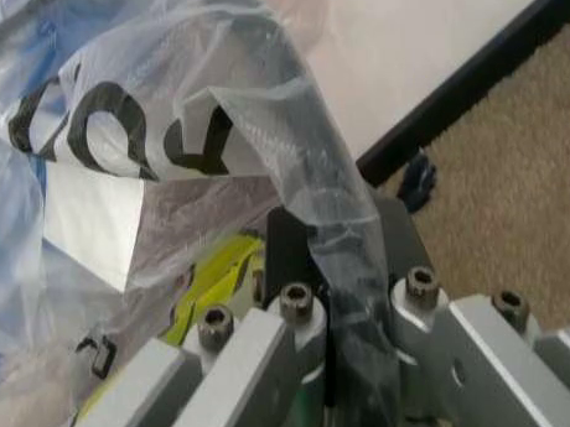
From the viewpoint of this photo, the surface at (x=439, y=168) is 49.7 cm away.
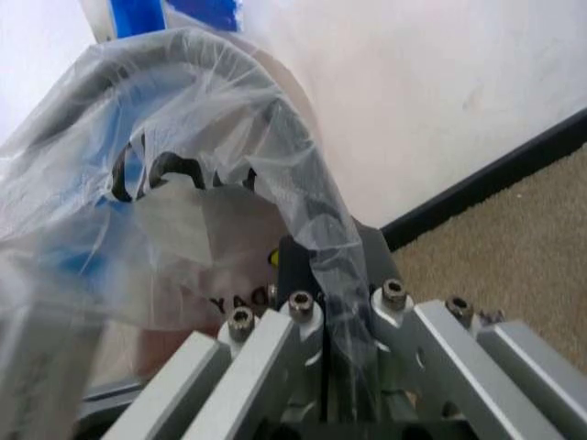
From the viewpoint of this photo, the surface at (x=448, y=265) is 49.5 cm away.
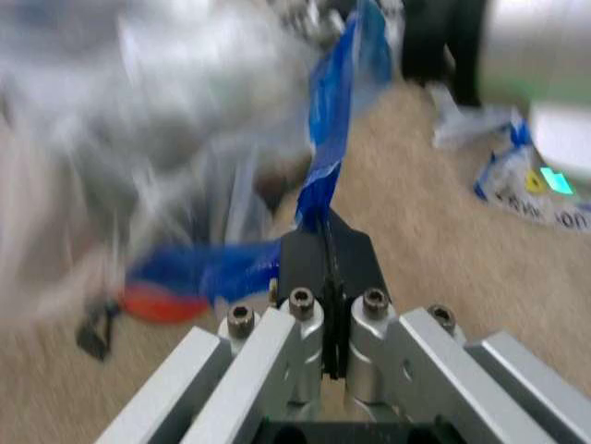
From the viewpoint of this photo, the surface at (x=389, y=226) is 64.7 cm away.
